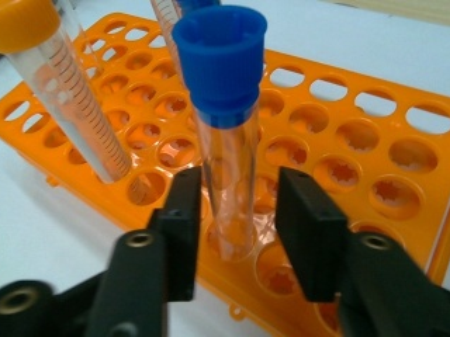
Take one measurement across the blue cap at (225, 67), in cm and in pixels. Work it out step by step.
Actual span ~ 1.3 cm
Endpoints: (182, 67), (262, 67)
Span in pixels = 262 - 182 = 80 px
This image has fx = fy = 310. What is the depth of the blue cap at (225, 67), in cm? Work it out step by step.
Depth = focal length * actual span / span in pixels = 310 * 1.3 / 80 = 5.0 cm
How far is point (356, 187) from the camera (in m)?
0.121
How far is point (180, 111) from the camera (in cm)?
16.0
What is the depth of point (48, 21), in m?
0.080
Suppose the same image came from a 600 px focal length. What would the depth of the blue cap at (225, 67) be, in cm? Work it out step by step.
Depth = focal length * actual span / span in pixels = 600 * 1.3 / 80 = 9.8 cm
